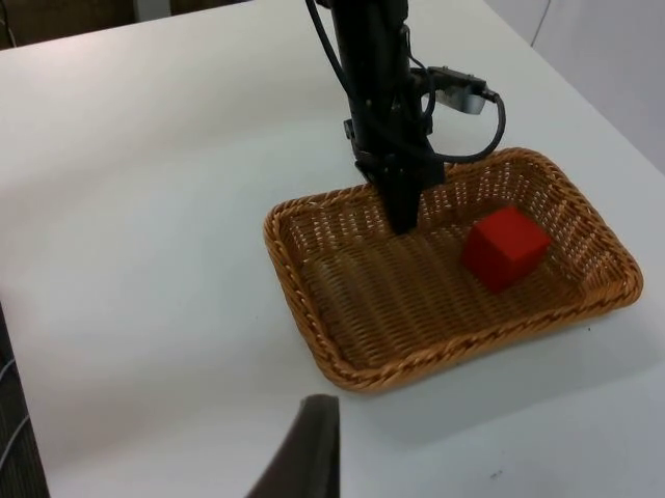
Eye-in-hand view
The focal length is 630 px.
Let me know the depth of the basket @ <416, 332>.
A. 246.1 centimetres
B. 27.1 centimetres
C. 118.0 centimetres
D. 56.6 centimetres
D. 56.6 centimetres
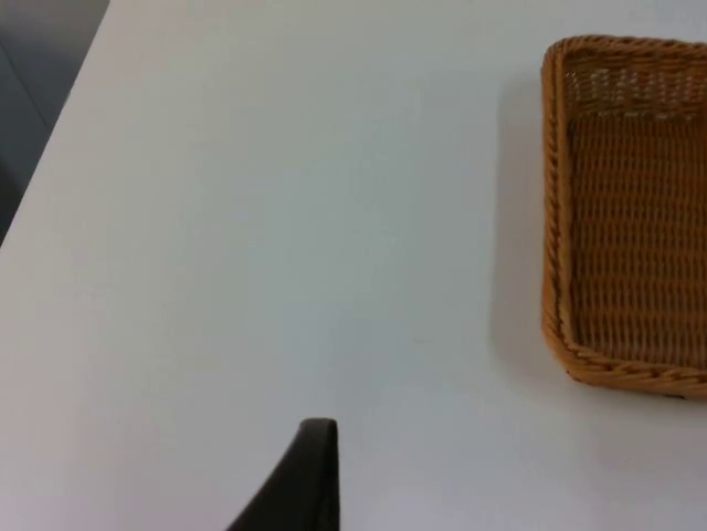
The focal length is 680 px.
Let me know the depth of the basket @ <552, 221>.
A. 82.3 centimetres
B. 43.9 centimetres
B. 43.9 centimetres
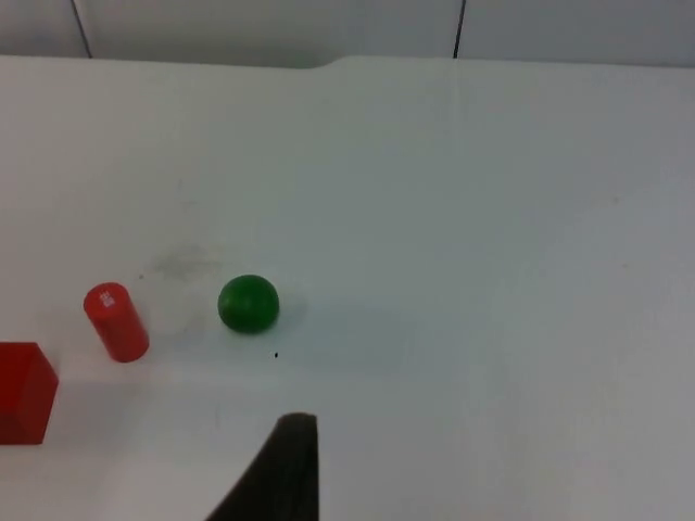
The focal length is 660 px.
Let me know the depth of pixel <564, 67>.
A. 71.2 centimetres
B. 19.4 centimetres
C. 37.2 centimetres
A. 71.2 centimetres
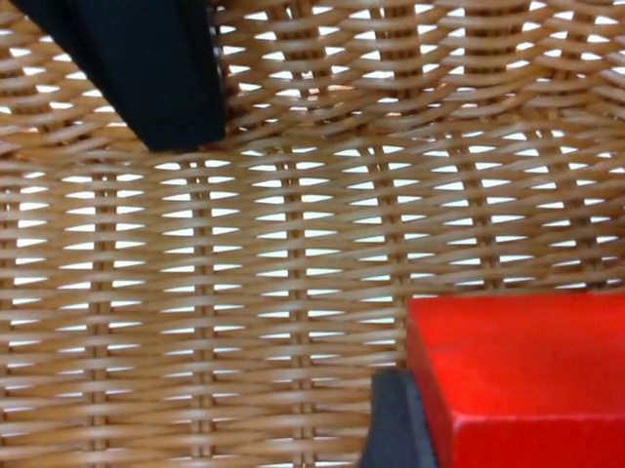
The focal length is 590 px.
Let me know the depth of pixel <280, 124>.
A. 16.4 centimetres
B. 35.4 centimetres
A. 16.4 centimetres
